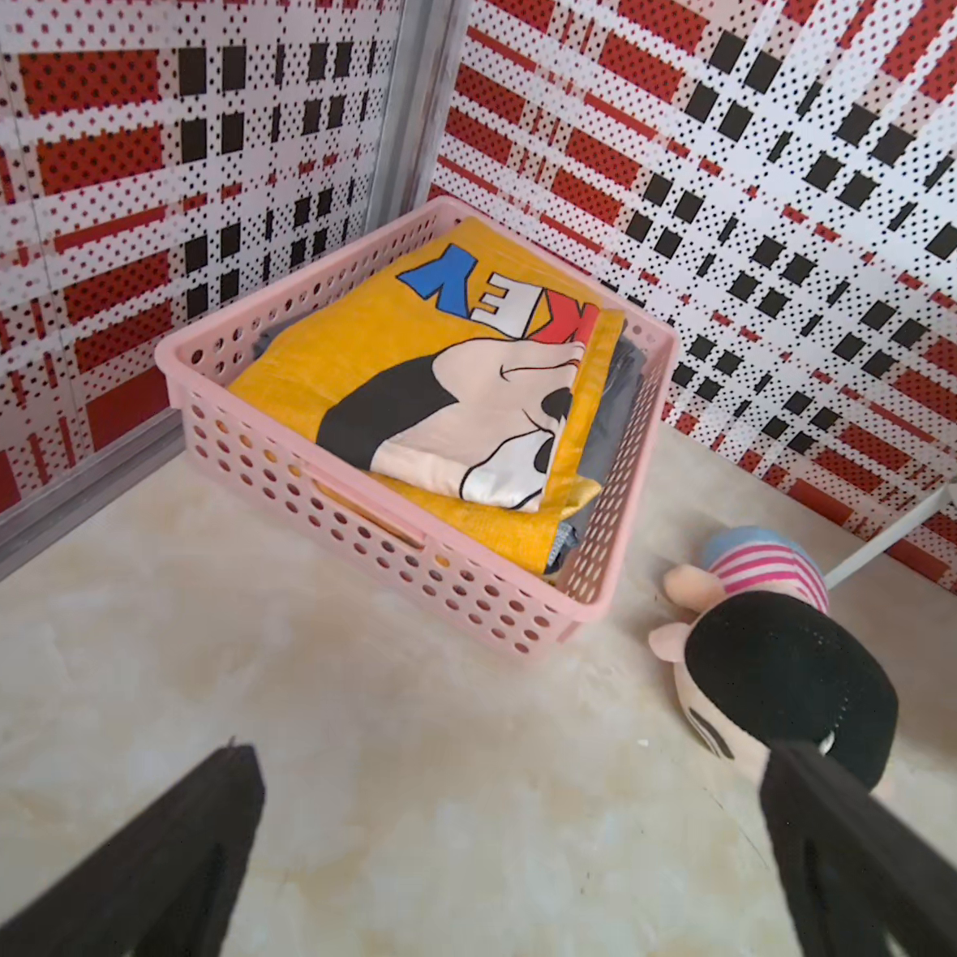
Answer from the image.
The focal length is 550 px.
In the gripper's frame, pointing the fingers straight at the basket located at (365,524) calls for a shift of 0.076m to the left and 0.068m down.
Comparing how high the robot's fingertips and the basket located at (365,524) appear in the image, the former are lower.
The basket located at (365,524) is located 0.208m from the end effector's fingertips.
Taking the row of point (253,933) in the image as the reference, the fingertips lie above it.
